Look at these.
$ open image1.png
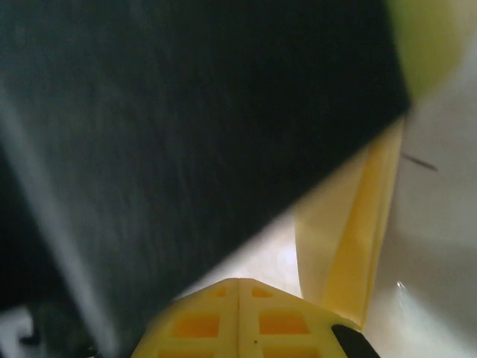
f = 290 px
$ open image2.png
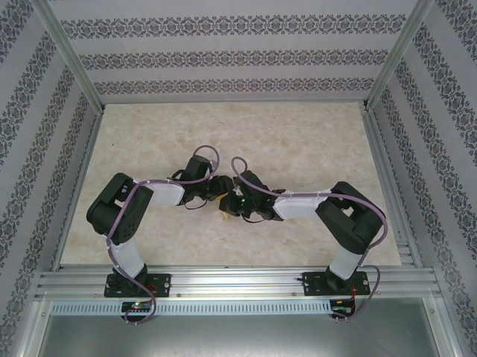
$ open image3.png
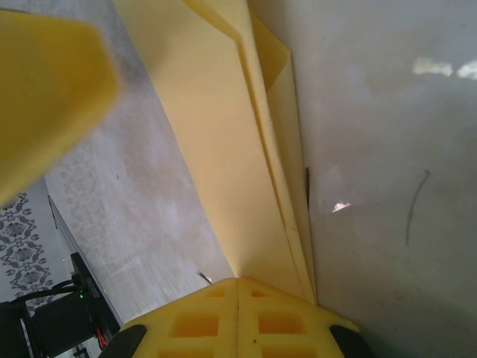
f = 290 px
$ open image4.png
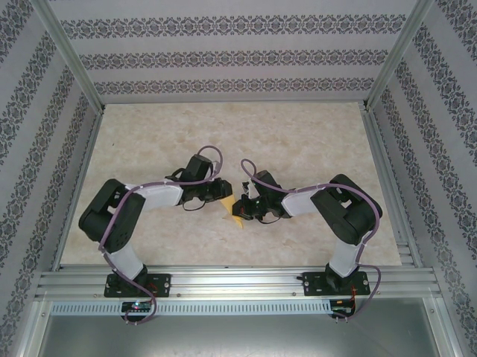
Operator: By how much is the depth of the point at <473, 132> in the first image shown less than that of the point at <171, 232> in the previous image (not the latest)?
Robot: 6.0 cm
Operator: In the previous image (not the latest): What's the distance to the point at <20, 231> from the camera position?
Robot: about 55.4 cm
